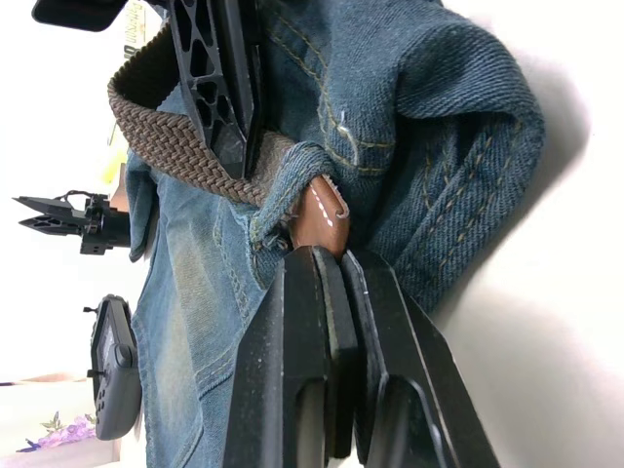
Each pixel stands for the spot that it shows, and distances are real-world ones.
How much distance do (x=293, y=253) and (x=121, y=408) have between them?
40.8 centimetres

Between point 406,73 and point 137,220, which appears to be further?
point 137,220

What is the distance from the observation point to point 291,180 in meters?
0.100

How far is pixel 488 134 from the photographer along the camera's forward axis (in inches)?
3.26

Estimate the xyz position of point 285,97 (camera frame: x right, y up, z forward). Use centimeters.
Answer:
(-1.0, 5.0, 14.0)

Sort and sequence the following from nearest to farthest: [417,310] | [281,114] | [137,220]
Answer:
[417,310], [281,114], [137,220]

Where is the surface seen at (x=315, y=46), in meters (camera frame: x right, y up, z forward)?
(0.001, 0.064, 0.131)

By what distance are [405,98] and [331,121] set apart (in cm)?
2.1

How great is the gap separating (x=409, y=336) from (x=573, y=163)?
2.13 inches

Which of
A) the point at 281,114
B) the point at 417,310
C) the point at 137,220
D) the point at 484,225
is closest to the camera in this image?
the point at 417,310

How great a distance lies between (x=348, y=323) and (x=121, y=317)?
0.466 metres

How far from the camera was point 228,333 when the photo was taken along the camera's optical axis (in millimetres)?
186

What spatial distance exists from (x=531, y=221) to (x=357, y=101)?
49 millimetres

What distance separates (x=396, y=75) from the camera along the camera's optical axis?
0.081 metres

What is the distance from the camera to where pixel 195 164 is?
15.5 cm

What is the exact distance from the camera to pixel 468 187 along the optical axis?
0.087 meters

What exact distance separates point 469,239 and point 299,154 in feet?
0.155

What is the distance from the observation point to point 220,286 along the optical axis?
0.198 meters

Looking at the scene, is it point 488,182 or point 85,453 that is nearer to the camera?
point 488,182

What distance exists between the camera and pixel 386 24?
0.289ft

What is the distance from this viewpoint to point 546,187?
8.5 cm

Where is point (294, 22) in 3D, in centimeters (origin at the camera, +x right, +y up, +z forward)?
(-0.6, 7.5, 13.5)

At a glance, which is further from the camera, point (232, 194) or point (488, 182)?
point (232, 194)
